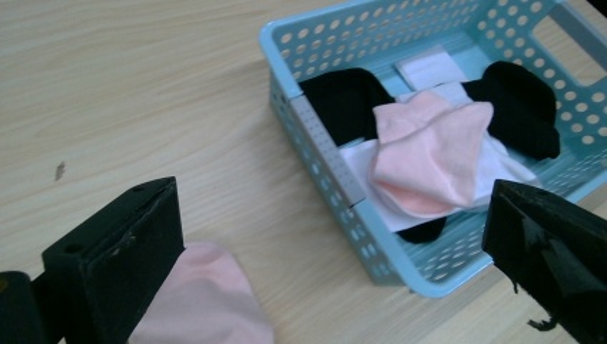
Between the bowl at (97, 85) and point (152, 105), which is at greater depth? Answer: bowl not found
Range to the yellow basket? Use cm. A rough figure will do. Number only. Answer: yellow basket not visible
